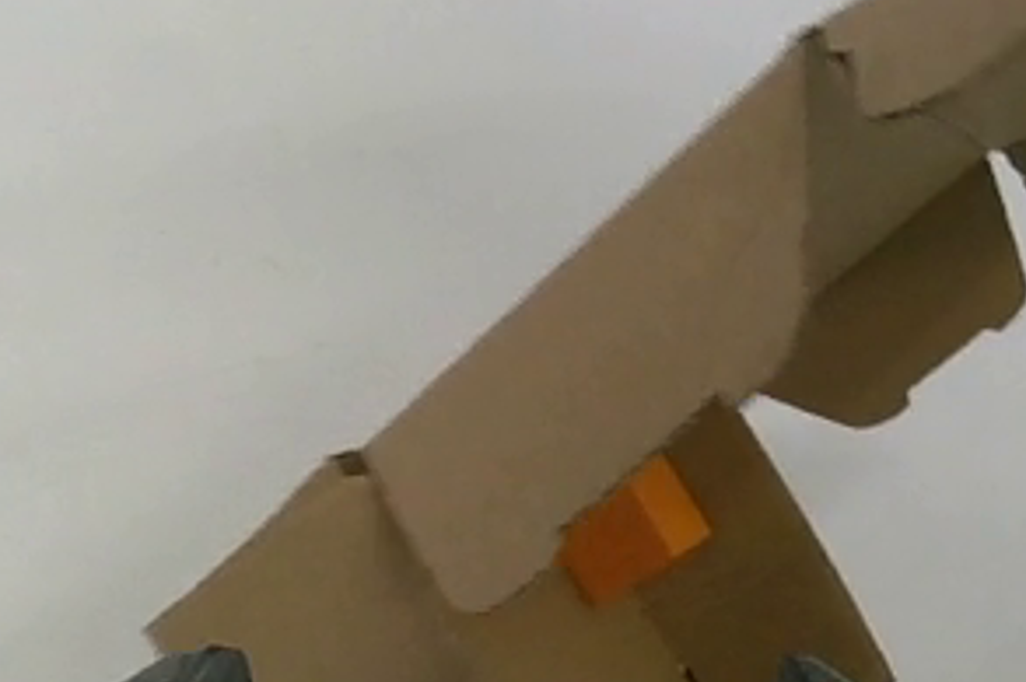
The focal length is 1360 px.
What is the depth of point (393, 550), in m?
0.200
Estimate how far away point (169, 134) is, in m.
0.376
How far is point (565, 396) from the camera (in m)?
0.180
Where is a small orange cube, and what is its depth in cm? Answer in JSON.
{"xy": [646, 526], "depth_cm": 34.0}
